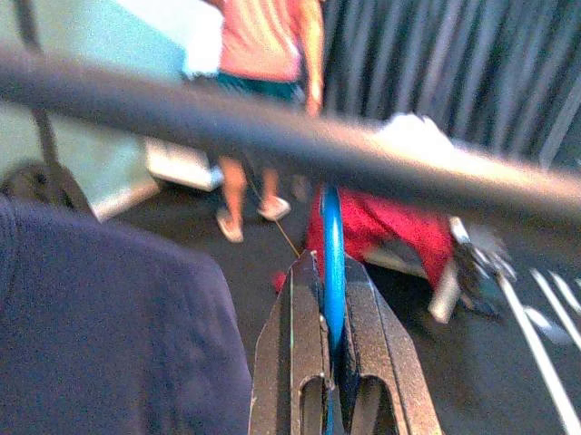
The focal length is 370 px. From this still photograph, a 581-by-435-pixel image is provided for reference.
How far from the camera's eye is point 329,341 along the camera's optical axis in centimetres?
7.7

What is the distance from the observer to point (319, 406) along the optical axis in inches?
2.51

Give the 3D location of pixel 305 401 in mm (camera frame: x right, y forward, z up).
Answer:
(3, 63, -33)

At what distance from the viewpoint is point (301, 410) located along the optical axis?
0.061 metres

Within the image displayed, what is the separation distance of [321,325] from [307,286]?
1.0 centimetres

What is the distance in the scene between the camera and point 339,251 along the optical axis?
0.087 meters

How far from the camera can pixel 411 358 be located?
7.1 cm

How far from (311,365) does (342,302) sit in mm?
14

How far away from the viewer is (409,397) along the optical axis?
6.4 centimetres

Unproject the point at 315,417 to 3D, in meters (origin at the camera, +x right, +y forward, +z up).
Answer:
(0.004, 0.063, -0.036)

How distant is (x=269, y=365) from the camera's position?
0.228 feet

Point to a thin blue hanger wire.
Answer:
[332, 227]

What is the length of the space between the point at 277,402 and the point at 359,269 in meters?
0.046

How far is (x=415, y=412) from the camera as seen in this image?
0.062m
